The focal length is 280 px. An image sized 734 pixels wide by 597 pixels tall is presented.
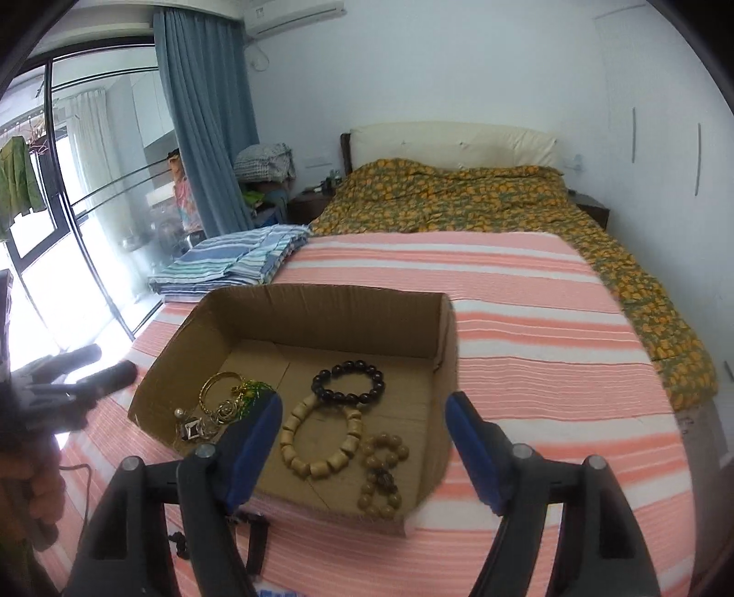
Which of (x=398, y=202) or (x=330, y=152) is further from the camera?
(x=330, y=152)

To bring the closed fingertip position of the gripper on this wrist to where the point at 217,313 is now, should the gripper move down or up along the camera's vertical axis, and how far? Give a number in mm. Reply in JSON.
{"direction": "up", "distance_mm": 42}

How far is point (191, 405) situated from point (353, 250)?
1.326ft

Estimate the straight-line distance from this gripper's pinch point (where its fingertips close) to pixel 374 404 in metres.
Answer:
0.15

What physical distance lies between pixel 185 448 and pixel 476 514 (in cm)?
29.7

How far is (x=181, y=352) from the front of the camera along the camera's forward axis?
0.939 feet

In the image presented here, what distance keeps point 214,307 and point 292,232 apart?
0.31 metres

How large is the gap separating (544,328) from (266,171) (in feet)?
7.25

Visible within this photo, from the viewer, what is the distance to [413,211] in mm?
1540

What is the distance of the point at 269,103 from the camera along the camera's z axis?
1.84 meters

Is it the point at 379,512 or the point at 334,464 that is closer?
the point at 379,512

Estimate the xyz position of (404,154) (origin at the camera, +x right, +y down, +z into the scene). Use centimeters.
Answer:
(31.5, -119.8, 182.2)

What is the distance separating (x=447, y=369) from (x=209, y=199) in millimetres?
1779

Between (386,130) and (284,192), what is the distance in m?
0.98

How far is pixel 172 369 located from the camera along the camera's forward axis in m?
0.27

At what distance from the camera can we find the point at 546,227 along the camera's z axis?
1232mm

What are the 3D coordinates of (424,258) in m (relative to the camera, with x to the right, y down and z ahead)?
(0.112, -0.105, 0.492)

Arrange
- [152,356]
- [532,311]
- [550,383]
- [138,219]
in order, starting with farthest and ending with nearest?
[138,219], [152,356], [532,311], [550,383]

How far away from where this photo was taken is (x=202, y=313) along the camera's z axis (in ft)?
1.03

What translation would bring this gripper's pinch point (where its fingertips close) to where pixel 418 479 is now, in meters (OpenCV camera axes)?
(0.046, 0.100, 0.078)

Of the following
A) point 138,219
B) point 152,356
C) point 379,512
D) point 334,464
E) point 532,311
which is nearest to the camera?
point 379,512

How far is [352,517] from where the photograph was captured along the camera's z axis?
0.13 meters

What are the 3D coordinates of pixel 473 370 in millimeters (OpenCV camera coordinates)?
(121, 58, 286)

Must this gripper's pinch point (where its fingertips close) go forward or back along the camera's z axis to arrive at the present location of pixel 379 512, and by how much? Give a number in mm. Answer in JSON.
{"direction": "forward", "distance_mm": 58}

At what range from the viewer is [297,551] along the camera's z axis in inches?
6.55

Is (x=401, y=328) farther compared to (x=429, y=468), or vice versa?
(x=401, y=328)

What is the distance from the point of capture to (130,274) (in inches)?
86.97
